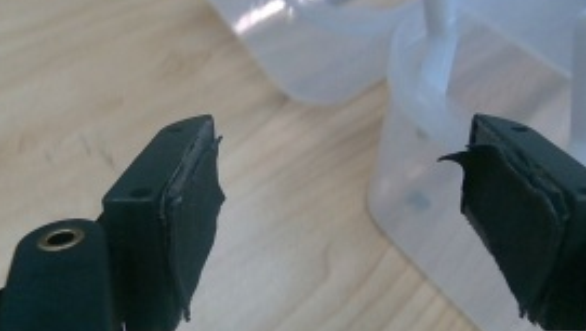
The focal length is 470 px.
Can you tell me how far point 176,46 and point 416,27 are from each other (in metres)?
0.200

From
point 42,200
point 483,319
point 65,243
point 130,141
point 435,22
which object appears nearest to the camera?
point 65,243

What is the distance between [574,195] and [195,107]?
0.244 m

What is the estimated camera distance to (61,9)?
0.341 meters

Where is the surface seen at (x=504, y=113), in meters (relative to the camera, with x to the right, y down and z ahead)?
(0.135, -0.033, 0.293)

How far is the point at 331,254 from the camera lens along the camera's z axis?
0.772ft

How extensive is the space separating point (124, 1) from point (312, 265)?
0.809 feet

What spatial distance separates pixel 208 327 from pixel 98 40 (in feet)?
0.708

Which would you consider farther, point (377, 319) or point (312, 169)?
point (312, 169)

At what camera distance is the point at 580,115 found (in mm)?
131

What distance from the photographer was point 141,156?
0.297ft

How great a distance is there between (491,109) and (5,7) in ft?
1.135

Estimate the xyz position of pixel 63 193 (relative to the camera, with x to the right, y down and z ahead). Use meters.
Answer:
(-0.121, 0.015, 0.253)

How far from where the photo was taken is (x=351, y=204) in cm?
25.3

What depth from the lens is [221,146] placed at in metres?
0.274

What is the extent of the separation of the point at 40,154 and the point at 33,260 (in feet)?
0.741

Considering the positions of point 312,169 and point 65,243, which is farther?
point 312,169

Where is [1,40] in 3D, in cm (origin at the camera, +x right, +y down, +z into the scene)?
(-19.7, -8.5, 32.1)

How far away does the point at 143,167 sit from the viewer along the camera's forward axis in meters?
0.086

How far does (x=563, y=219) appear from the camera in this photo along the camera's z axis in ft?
0.247

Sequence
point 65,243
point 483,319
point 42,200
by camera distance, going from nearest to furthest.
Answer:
point 65,243, point 483,319, point 42,200

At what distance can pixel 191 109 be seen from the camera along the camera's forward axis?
289mm

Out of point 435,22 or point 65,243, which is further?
point 435,22
